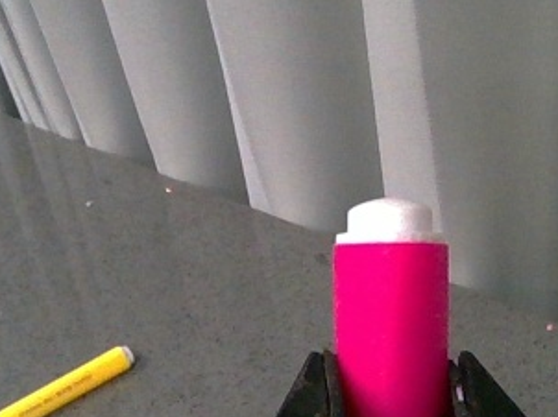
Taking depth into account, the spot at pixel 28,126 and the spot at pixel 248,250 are 47.8 cm apart.
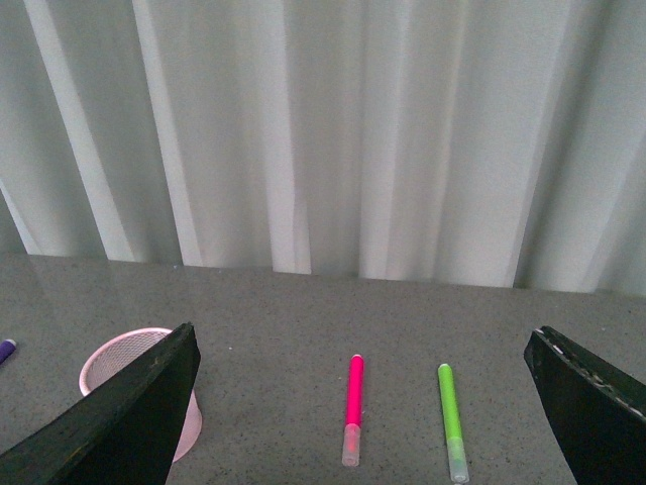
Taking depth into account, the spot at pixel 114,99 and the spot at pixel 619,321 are 76.8 cm apart.
